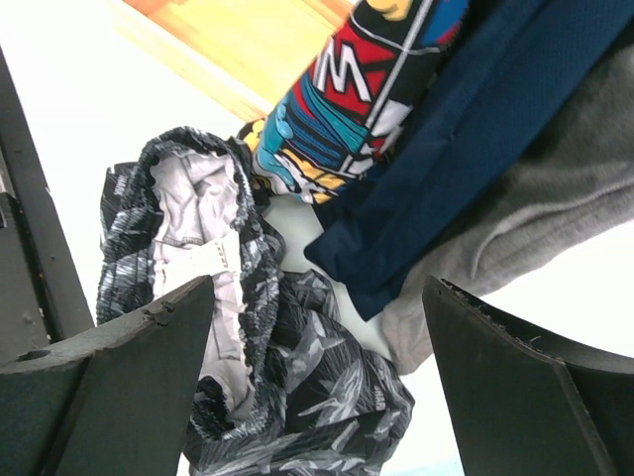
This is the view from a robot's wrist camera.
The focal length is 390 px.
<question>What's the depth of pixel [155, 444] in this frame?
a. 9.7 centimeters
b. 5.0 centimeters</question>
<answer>a</answer>
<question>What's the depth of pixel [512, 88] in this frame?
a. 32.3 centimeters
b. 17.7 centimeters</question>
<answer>b</answer>
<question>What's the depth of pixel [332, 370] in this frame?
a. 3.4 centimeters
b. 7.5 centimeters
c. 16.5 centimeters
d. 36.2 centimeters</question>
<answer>d</answer>
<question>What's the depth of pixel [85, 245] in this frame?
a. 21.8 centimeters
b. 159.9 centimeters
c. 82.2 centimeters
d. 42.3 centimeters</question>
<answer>d</answer>
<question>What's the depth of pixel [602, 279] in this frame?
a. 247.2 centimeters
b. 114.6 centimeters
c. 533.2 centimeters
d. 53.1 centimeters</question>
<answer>d</answer>
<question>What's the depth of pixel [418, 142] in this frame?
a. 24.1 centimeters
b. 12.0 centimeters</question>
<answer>a</answer>
